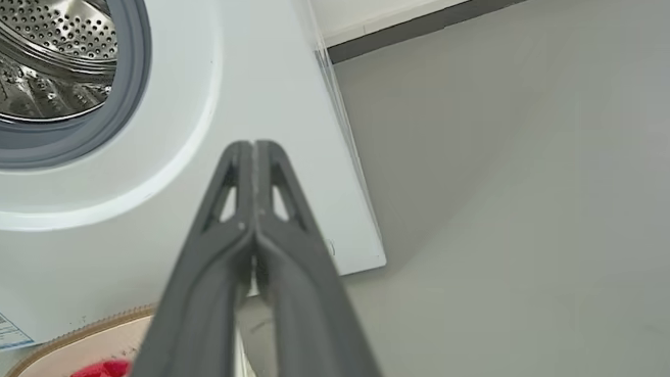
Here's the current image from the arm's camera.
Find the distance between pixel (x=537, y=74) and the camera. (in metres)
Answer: 0.93 m
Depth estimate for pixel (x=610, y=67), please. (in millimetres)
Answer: 892 mm
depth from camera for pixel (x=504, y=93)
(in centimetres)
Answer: 92 cm
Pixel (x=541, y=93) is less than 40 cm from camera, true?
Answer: Nope
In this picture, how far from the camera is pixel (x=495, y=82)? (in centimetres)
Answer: 95 cm
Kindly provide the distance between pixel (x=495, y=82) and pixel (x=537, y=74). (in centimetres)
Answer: 7 cm
